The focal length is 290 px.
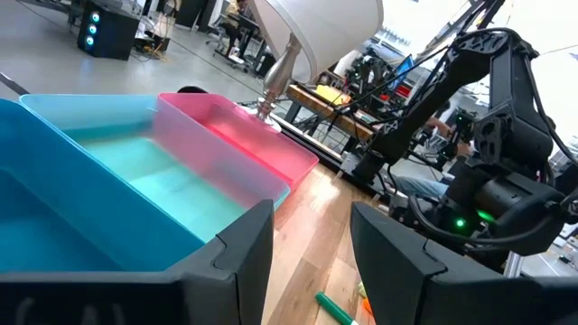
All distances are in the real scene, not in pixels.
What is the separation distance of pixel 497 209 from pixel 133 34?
3776mm

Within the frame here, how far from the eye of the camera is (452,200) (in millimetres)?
383

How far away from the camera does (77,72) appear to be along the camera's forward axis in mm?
2495

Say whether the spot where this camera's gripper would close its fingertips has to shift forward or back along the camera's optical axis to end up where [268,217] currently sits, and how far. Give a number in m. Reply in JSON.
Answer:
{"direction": "back", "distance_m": 0.020}

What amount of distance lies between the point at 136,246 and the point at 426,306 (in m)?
0.25

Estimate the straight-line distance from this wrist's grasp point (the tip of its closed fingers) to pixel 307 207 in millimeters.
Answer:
415

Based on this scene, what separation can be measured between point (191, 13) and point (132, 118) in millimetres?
5501

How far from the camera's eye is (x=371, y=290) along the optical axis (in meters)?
0.09

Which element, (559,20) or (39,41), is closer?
(39,41)

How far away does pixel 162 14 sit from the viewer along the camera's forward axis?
4.77 metres

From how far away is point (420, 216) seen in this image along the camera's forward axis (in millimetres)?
388

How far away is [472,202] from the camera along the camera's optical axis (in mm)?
361

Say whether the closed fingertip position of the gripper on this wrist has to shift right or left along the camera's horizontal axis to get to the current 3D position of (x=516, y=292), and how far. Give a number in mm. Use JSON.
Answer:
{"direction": "right", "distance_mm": 21}

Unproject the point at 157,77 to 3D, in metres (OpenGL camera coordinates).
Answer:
(-1.524, 1.008, -3.337)

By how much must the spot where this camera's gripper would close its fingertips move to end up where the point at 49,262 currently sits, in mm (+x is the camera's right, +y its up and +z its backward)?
(-198, -56, -116)

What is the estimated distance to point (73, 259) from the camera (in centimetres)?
23.6

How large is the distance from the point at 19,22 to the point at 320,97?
3.11 metres

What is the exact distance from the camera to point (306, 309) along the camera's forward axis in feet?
1.03

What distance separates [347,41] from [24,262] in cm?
56.9

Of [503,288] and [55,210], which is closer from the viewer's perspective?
[503,288]

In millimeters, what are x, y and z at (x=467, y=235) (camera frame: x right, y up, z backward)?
(225, -89, -370)

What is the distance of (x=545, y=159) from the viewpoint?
13.55 inches

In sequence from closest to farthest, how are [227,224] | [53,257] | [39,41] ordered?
[53,257]
[227,224]
[39,41]

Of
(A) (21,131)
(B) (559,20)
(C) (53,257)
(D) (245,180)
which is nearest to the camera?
(C) (53,257)

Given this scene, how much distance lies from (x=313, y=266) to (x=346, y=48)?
429mm

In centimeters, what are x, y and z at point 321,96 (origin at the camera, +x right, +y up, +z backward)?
(20.8, 47.2, -200.3)

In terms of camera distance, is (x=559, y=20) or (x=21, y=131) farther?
(x=559, y=20)
